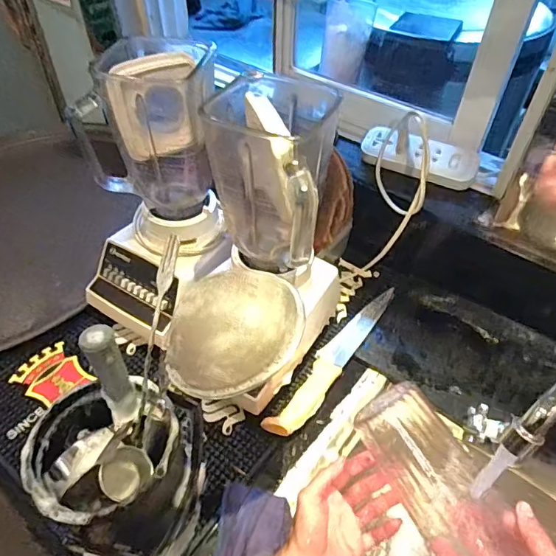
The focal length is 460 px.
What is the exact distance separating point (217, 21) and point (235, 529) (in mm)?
1125

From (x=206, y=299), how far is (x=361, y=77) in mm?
657

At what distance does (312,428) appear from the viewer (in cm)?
59.1

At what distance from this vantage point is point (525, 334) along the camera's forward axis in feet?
2.230

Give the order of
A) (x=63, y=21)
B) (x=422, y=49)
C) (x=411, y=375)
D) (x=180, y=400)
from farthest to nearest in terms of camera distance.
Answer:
(x=63, y=21), (x=422, y=49), (x=411, y=375), (x=180, y=400)

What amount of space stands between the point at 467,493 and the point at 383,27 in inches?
29.07

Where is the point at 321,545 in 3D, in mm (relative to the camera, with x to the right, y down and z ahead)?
(45, 274, 467)

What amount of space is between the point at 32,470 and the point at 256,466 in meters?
0.256

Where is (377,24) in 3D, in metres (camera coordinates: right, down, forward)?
(0.174, -0.445, 0.800)

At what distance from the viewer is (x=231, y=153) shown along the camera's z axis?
437 millimetres

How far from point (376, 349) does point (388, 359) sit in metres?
0.022

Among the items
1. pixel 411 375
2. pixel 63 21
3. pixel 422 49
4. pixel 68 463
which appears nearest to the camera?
pixel 68 463

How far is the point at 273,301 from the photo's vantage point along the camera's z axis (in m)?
0.372

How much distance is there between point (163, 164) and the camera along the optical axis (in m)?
0.565

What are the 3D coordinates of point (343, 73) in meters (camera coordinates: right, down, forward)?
(0.120, -0.378, 0.841)

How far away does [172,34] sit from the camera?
985mm

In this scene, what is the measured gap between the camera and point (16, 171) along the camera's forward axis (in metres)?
1.149

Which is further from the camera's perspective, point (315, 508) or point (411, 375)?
point (411, 375)

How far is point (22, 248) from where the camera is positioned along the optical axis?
1308mm

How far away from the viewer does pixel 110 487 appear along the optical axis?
41.1cm

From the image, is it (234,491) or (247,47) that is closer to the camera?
(234,491)

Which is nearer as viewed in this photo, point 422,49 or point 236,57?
point 422,49

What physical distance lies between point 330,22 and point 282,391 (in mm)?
634
